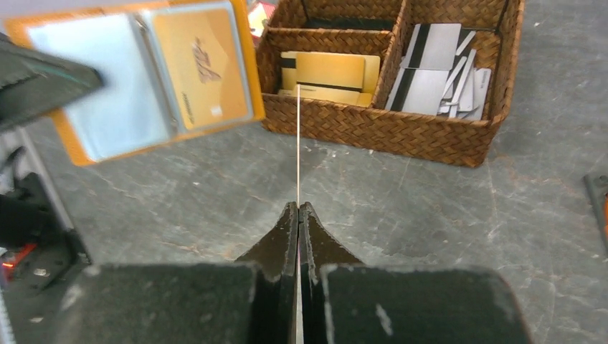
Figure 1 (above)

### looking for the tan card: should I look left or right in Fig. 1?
Left

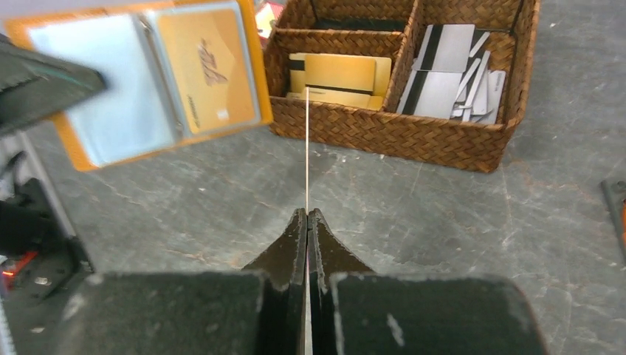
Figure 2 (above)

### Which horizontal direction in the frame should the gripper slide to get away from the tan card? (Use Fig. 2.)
Right

